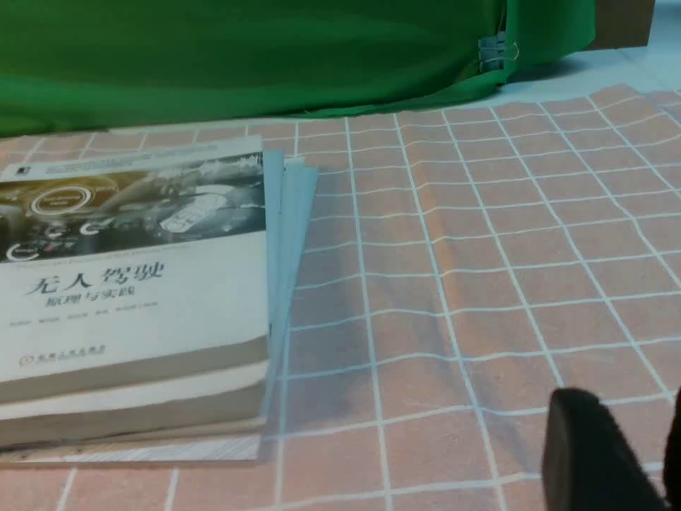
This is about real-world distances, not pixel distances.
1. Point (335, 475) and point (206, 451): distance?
2.3 in
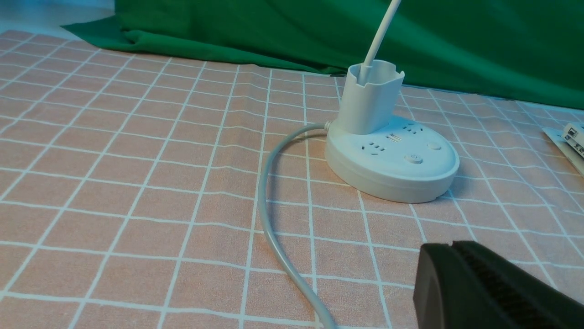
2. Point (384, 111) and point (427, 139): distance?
2.2 in
